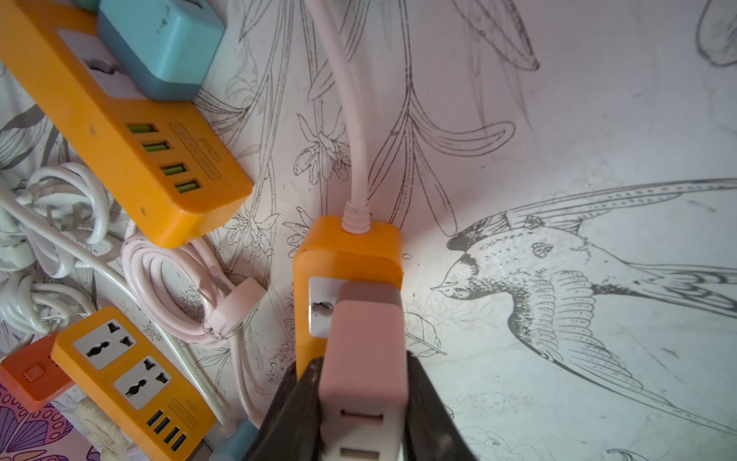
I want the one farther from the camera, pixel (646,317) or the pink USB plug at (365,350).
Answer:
Pixel (646,317)
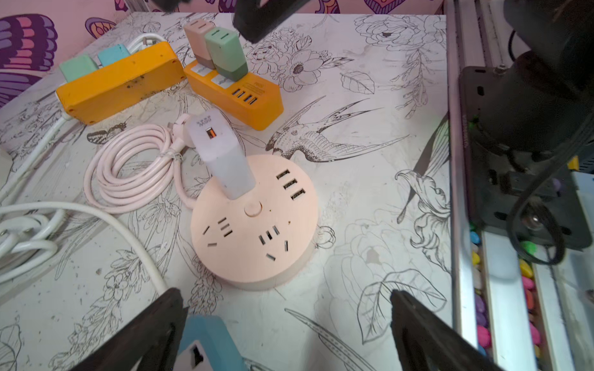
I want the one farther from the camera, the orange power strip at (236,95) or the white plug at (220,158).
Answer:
The orange power strip
